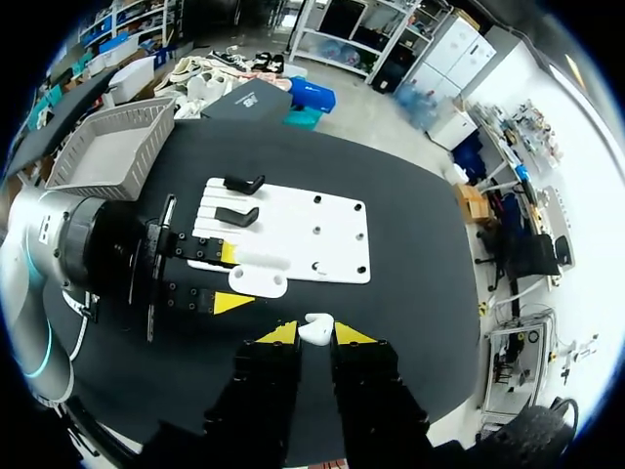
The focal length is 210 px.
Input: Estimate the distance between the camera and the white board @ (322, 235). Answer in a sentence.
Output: Along the camera's viewing axis, the white board @ (322, 235) is 34.4 centimetres out.
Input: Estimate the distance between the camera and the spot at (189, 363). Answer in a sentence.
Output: Along the camera's viewing axis, the spot at (189, 363) is 22.5 centimetres out.
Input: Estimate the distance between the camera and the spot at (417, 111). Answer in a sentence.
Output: Along the camera's viewing axis, the spot at (417, 111) is 205.1 centimetres out.
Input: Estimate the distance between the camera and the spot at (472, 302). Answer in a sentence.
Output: Along the camera's viewing axis, the spot at (472, 302) is 42.8 centimetres out.
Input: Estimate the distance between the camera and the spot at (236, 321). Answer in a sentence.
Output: Along the camera's viewing axis, the spot at (236, 321) is 27.0 centimetres out.
